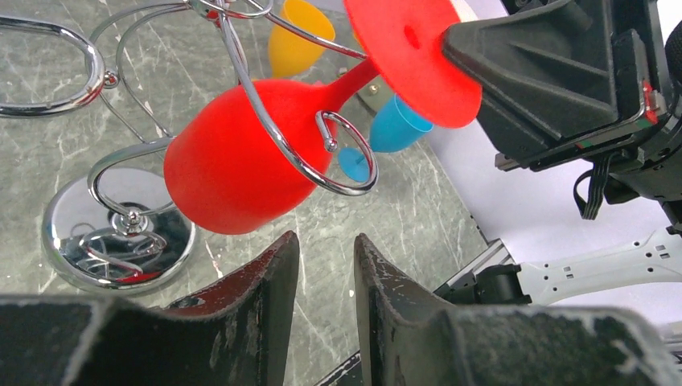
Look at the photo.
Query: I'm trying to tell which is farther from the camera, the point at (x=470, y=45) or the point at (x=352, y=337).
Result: the point at (x=352, y=337)
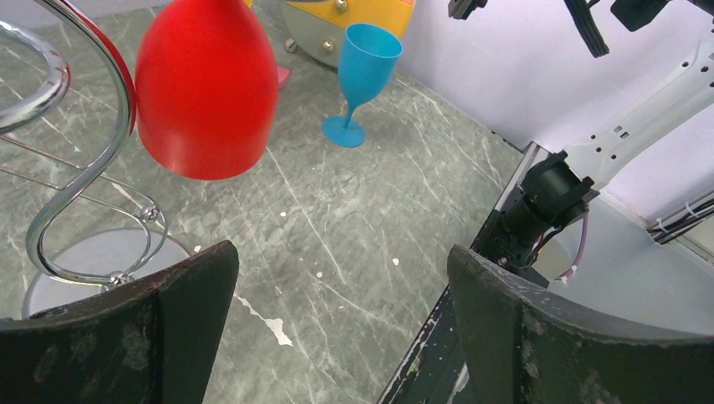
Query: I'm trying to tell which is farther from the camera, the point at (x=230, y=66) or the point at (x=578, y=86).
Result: the point at (x=578, y=86)
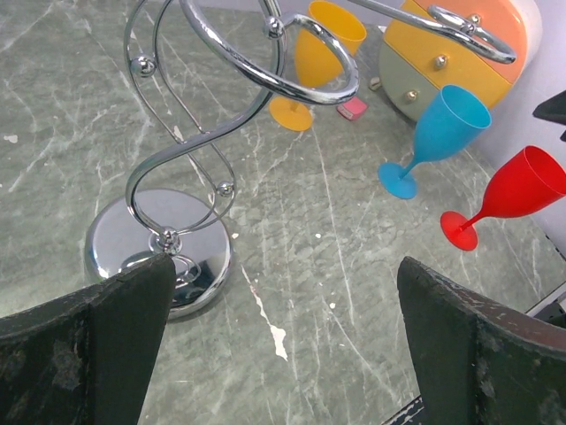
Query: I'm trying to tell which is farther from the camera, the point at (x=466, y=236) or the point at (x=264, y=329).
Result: the point at (x=466, y=236)
